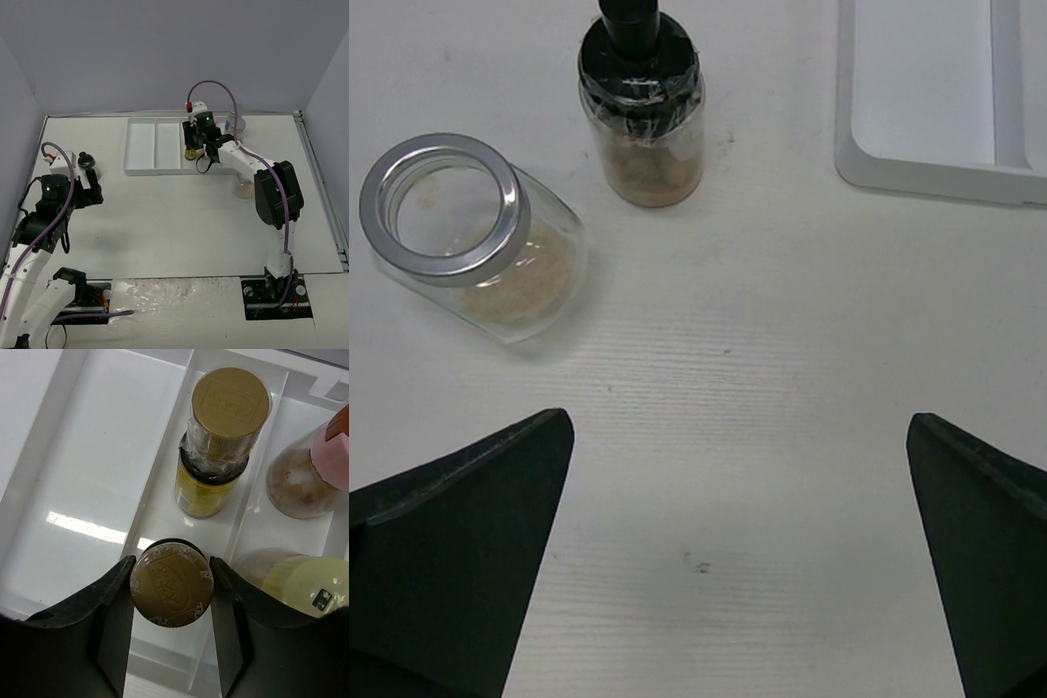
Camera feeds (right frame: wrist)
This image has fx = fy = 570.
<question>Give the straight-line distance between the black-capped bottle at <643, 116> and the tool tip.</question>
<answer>approximately 0.184 m</answer>
